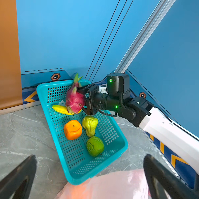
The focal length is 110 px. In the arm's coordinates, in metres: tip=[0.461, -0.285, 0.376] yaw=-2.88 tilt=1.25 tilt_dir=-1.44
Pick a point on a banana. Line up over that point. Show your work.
Banana: at (61, 109)
Spot straight below the gripper: (43, 198)
Offset right in the picture: about -0.007 m (as if seen from straight overhead; perspective puts the point's pixel right of the landing spot)
Offset up in the picture: about 0.283 m
Picture right, in the arm's axes = (cos(yaw), sin(yaw)) = (cos(-2.88), sin(-2.88)) = (-0.966, -0.259)
Picture up, in the arm's axes = (-sin(yaw), cos(yaw)) = (0.259, -0.966)
Move = offset right * picture right + offset up * picture up = -0.007 * (-0.966, -0.259) + 0.283 * (0.259, -0.966) = (0.080, -0.272) m
Target = tip + move = (0.461, -0.285) + (0.080, -0.272) = (0.541, -0.557) m
Distance to move = sqrt(0.080^2 + (-0.272)^2) = 0.284 m
Lined up before moving (within 0.02 m)? 0.284 >= 0.02, so no
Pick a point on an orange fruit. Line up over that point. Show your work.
Orange fruit: at (73, 129)
Spot straight below the gripper: (43, 198)
Offset right in the picture: about 0.053 m
Offset up in the picture: about 0.192 m
Picture right, in the arm's axes = (cos(yaw), sin(yaw)) = (cos(-2.88), sin(-2.88)) = (-0.966, -0.259)
Picture up, in the arm's axes = (-sin(yaw), cos(yaw)) = (0.259, -0.966)
Move = offset right * picture right + offset up * picture up = 0.053 * (-0.966, -0.259) + 0.192 * (0.259, -0.966) = (-0.001, -0.199) m
Target = tip + move = (0.461, -0.285) + (-0.001, -0.199) = (0.460, -0.484) m
Distance to move = sqrt((-0.001)^2 + (-0.199)^2) = 0.199 m
Lined up before moving (within 0.02 m)? 0.199 >= 0.02, so no
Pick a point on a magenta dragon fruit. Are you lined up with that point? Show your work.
Magenta dragon fruit: at (74, 100)
Spot straight below the gripper: (43, 198)
Offset right in the picture: about 0.034 m
Offset up in the picture: about 0.281 m
Picture right, in the arm's axes = (cos(yaw), sin(yaw)) = (cos(-2.88), sin(-2.88)) = (-0.966, -0.259)
Picture up, in the arm's axes = (-sin(yaw), cos(yaw)) = (0.259, -0.966)
Move = offset right * picture right + offset up * picture up = 0.034 * (-0.966, -0.259) + 0.281 * (0.259, -0.966) = (0.040, -0.280) m
Target = tip + move = (0.461, -0.285) + (0.040, -0.280) = (0.501, -0.565) m
Distance to move = sqrt(0.040^2 + (-0.280)^2) = 0.283 m
Lined up (within 0.02 m)? 0.283 >= 0.02, so no
